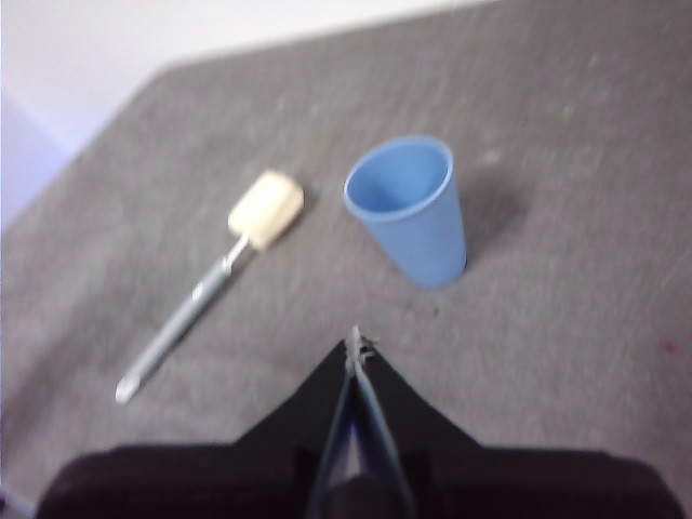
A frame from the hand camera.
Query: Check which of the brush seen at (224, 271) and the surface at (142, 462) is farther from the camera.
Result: It's the brush seen at (224, 271).
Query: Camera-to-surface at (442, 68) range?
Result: It's roughly 60.5 centimeters from the lens.
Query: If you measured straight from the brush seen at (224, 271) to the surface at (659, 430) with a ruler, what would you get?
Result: Looks like 40.0 centimeters.
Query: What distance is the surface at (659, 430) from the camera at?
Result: 28.8 centimeters.
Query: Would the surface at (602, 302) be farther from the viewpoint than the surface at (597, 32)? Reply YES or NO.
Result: NO
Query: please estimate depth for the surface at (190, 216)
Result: Close to 61.9 centimeters.
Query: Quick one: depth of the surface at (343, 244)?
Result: The camera is 48.6 centimeters from the surface at (343, 244).
